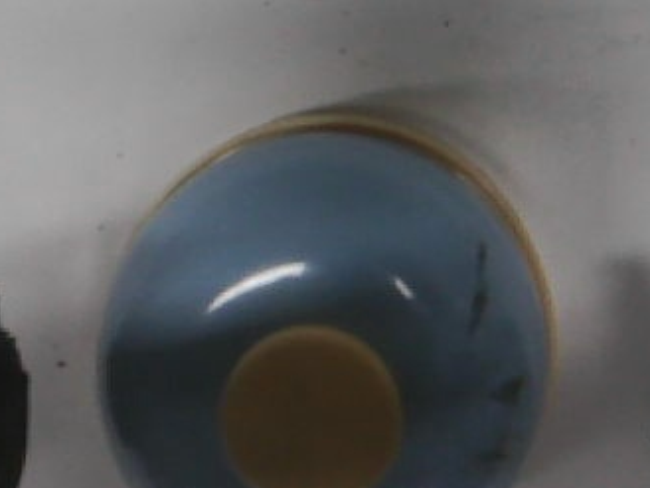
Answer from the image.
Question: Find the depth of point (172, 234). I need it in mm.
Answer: About 121 millimeters

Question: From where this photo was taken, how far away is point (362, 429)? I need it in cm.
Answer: About 11.0 centimeters

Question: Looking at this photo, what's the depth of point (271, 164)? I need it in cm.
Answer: About 12.2 centimeters

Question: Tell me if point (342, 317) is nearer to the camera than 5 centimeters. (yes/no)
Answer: No

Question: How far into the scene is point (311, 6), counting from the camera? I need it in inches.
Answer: About 5.7 inches

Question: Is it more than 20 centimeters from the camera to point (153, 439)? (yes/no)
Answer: No

